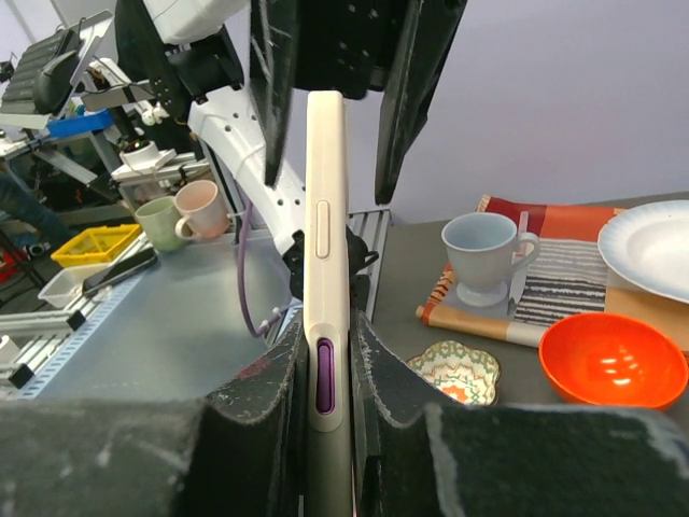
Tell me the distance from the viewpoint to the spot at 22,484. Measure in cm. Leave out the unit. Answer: 3.0
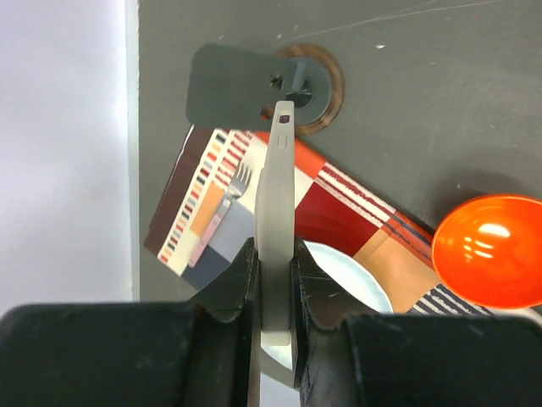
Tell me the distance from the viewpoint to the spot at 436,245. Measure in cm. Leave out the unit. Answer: 31.2
